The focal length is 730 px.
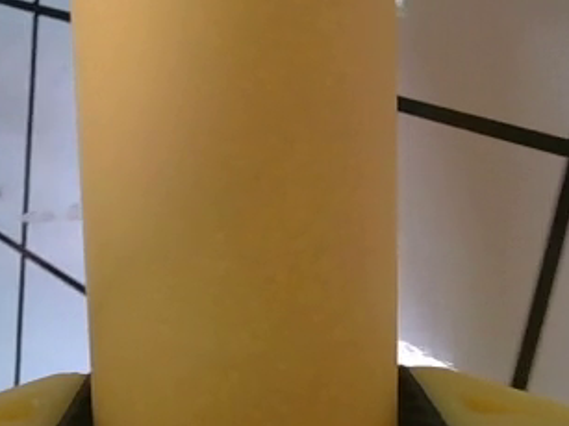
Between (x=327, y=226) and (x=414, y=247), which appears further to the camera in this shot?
(x=414, y=247)

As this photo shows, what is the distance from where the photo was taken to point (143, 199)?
67mm

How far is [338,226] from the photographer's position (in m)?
0.068

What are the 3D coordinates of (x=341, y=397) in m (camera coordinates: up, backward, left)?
(-0.017, -0.071, -0.005)

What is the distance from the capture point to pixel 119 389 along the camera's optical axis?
7.3 cm

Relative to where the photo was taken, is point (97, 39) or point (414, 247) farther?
point (414, 247)

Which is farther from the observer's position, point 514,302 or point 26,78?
point 26,78

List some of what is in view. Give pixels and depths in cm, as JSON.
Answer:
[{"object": "sheet", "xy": [232, 112], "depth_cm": 6.4}]

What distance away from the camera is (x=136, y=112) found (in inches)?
2.61

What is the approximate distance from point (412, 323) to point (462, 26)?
0.245ft

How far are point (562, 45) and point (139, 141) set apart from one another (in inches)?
4.62

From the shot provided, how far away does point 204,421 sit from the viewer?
0.069 metres

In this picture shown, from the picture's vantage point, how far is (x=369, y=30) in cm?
6.8

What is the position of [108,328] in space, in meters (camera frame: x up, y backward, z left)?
(-0.011, -0.073, 0.018)

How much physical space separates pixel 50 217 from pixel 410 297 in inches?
6.12

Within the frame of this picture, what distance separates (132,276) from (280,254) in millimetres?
15

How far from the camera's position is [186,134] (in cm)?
6.5

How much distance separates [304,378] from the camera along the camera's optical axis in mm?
69
